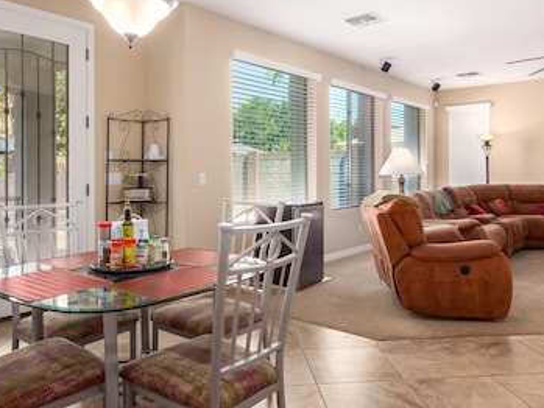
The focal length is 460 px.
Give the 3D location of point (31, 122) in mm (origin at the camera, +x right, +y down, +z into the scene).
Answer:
(-1914, -662, 3694)

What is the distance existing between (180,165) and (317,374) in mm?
2195

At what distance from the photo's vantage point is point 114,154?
13.8 feet

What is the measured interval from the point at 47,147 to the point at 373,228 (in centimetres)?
284

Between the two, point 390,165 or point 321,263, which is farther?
point 390,165

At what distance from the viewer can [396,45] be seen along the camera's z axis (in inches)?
217

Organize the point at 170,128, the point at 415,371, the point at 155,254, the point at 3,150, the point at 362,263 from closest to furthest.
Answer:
the point at 155,254 < the point at 415,371 < the point at 3,150 < the point at 170,128 < the point at 362,263

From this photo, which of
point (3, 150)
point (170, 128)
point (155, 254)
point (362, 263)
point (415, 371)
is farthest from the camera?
point (362, 263)

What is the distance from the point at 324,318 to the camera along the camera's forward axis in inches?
148

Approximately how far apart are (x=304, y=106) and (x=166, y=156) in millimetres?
2147

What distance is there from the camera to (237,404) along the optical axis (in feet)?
5.55

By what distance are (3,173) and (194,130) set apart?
153cm

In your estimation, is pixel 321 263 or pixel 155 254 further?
pixel 321 263

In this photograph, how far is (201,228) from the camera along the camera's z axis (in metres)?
4.30

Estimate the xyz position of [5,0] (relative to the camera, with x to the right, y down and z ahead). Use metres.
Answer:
(-2.03, -1.55, 3.45)

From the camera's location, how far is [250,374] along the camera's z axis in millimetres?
1762

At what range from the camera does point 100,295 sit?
5.77 ft

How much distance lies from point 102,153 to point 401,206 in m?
2.61

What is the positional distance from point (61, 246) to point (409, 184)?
5.97 meters

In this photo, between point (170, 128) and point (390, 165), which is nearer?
point (170, 128)

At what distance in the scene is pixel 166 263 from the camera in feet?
7.14

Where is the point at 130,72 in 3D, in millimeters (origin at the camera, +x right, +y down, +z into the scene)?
(-1330, -1245, 4294)

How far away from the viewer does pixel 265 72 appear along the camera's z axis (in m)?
5.12
